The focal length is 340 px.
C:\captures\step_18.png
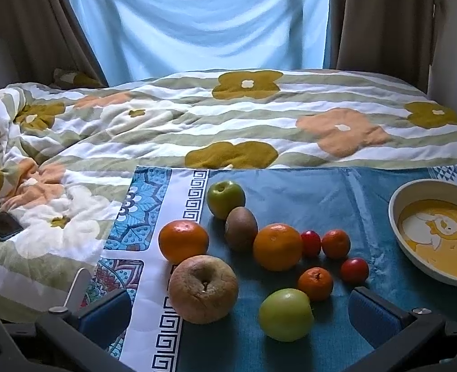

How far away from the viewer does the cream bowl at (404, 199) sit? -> 45.4 cm.
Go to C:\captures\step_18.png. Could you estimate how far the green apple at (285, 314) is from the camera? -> 30.6 cm.
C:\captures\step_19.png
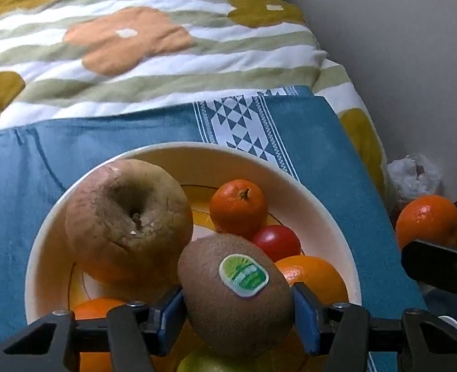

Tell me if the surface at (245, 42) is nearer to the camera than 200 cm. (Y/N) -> Y.
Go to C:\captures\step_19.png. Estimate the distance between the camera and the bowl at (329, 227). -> 22.3 cm.
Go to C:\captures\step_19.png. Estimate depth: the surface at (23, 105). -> 53.2 cm.
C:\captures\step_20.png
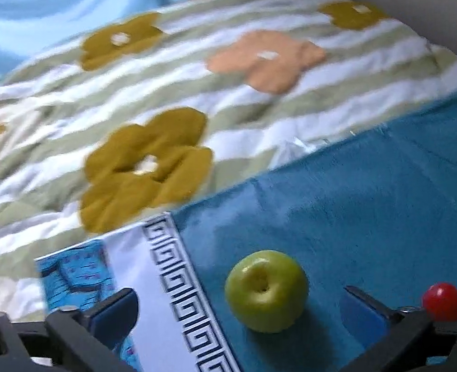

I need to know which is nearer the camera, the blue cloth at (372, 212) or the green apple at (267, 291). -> The green apple.
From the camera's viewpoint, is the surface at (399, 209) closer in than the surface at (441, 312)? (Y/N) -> N.
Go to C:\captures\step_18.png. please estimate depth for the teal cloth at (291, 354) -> 31.0 cm.
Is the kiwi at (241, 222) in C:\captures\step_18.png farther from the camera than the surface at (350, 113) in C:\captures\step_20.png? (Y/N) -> N.
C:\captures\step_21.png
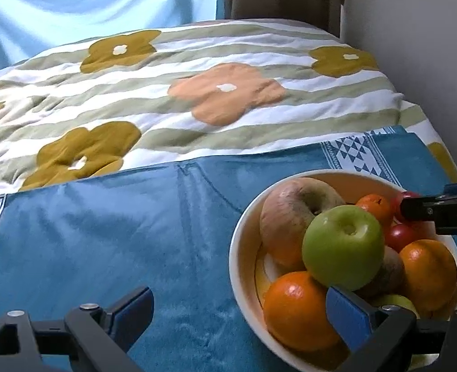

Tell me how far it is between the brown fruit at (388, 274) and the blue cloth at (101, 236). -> 25.9 cm.
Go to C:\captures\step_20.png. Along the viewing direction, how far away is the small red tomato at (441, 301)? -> 18.9 cm.
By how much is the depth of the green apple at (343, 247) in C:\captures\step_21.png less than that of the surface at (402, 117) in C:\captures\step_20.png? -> 15.7 cm.
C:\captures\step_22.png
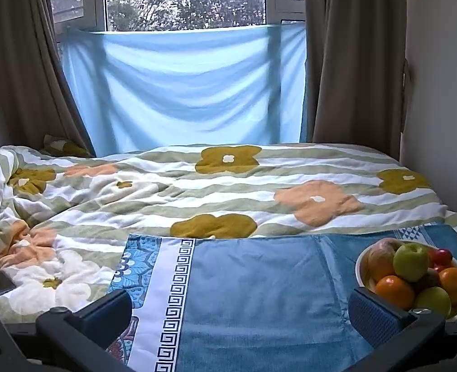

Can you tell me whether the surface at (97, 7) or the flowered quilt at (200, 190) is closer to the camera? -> The flowered quilt at (200, 190).
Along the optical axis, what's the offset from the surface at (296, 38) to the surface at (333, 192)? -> -49.2 cm.
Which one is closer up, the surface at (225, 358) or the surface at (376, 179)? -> The surface at (225, 358).
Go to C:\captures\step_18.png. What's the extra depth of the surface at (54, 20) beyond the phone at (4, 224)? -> 63.6 cm.
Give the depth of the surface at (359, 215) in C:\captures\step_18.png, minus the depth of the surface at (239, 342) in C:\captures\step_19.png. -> 34.1 cm.
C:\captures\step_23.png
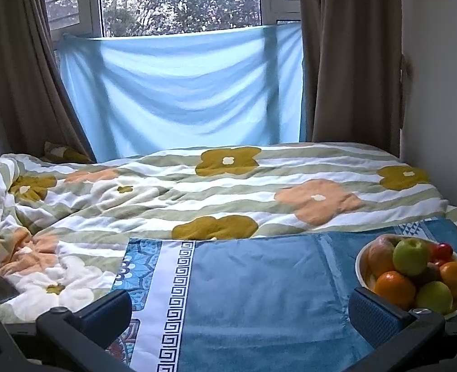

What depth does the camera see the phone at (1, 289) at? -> 78.7 cm.
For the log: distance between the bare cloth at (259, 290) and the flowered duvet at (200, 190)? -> 79.9 cm.
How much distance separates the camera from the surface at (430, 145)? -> 136.8 cm.
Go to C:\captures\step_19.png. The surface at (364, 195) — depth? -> 27.9 cm.
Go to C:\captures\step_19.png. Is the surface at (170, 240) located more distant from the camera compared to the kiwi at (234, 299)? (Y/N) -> Y.
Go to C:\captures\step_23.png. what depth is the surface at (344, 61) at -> 153.0 cm.
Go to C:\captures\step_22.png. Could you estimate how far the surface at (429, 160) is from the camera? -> 138.0 cm.
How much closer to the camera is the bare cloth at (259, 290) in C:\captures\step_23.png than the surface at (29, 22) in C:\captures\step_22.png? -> 88.4 cm.
